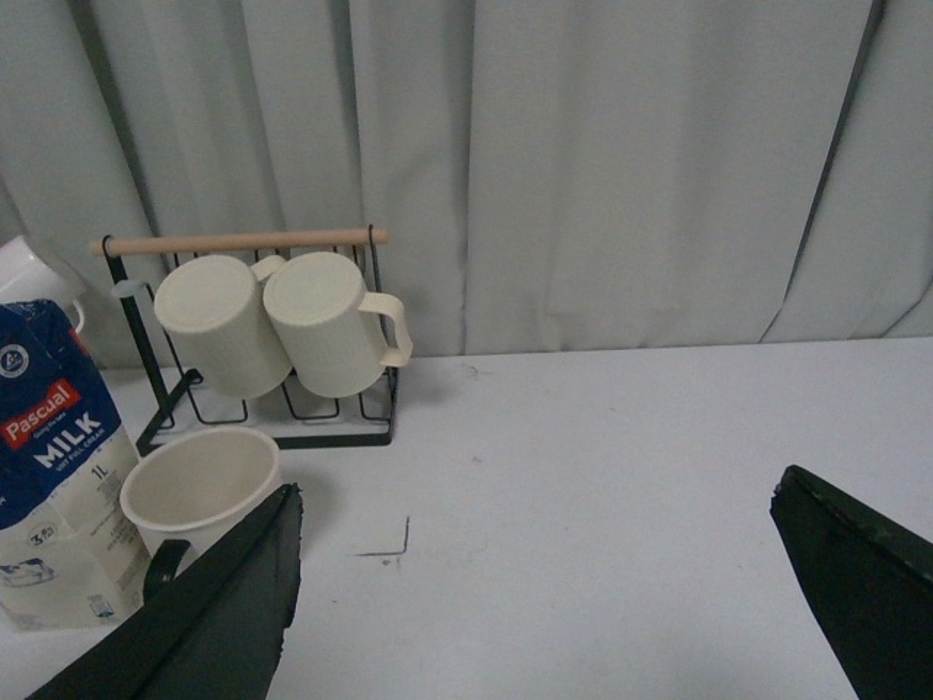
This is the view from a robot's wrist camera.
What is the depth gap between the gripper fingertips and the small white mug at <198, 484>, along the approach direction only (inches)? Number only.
9.1

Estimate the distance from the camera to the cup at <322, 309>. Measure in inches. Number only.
16.4

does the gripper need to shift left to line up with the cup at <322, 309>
yes

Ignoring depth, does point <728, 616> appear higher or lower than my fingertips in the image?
lower

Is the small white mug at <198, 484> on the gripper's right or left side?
left

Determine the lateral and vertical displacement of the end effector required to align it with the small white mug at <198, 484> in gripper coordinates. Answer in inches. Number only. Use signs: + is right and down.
(-7.8, 8.4)

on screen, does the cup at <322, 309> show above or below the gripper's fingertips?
above

